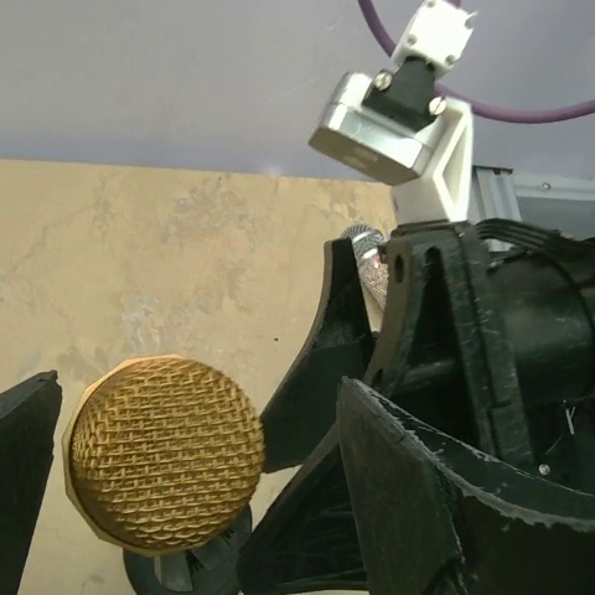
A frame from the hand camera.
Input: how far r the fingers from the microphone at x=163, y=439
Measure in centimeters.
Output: 2.9
